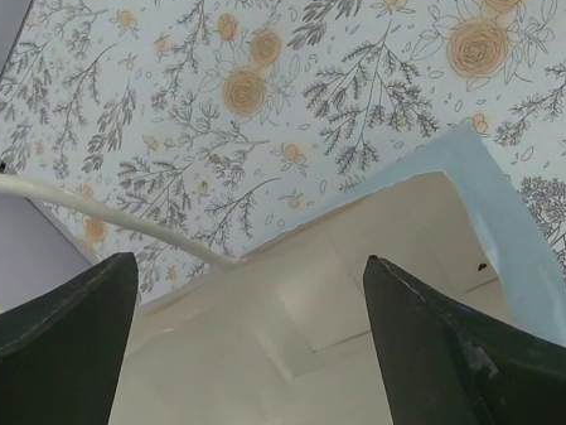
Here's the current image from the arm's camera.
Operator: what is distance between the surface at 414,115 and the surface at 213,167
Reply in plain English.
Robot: Going straight from the surface at 414,115 to the surface at 213,167 covers 17.8 cm.
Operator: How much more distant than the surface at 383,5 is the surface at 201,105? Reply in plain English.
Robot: With the surface at 383,5 set to zero depth, the surface at 201,105 sits at 7.1 cm.
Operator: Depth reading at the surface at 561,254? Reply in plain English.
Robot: The depth of the surface at 561,254 is 35.6 cm.
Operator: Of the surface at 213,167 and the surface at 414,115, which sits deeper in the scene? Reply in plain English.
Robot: As for the surface at 213,167 and the surface at 414,115, the farther away is the surface at 213,167.
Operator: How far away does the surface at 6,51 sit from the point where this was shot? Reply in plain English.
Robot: The camera is separated from the surface at 6,51 by 51.9 cm.
